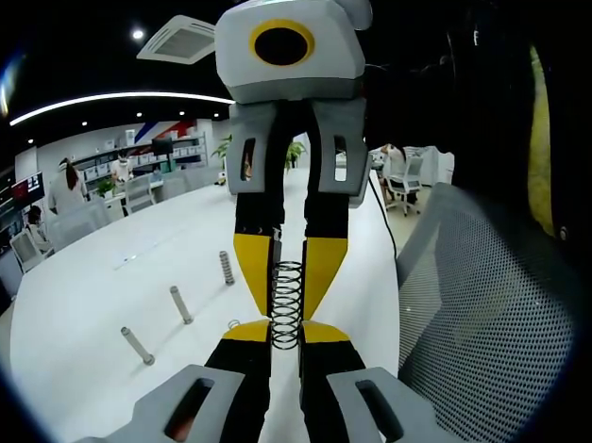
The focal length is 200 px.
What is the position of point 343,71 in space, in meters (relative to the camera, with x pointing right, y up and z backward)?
(0.024, 0.075, -0.077)

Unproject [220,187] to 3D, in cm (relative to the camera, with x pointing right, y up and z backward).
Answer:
(-51.4, 23.8, -128.4)

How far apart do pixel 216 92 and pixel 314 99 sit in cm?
555.4

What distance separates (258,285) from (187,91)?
16.994ft

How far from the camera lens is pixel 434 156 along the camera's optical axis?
3610 mm

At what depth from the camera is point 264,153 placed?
0.347 ft

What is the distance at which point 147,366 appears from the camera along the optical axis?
136mm

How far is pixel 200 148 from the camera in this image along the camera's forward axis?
5.86 meters

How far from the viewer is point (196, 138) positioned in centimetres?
567.8

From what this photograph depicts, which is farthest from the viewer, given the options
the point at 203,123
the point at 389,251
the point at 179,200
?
the point at 203,123

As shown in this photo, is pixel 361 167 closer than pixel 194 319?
Yes

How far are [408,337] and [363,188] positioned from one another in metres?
0.23

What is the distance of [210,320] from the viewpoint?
0.22 m

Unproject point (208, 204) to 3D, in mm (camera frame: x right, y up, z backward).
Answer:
(-405, 83, -859)

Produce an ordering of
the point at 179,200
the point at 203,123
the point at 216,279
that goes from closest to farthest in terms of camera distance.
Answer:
the point at 216,279 < the point at 179,200 < the point at 203,123

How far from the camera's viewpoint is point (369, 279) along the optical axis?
11.74 inches

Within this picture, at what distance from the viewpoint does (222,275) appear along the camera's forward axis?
327 millimetres

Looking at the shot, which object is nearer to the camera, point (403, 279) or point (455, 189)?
point (455, 189)

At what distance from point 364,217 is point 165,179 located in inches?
103.98

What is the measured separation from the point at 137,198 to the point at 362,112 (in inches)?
128.19

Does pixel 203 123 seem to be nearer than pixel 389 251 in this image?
No

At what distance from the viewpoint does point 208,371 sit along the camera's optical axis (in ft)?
0.16

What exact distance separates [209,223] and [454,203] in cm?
63.2
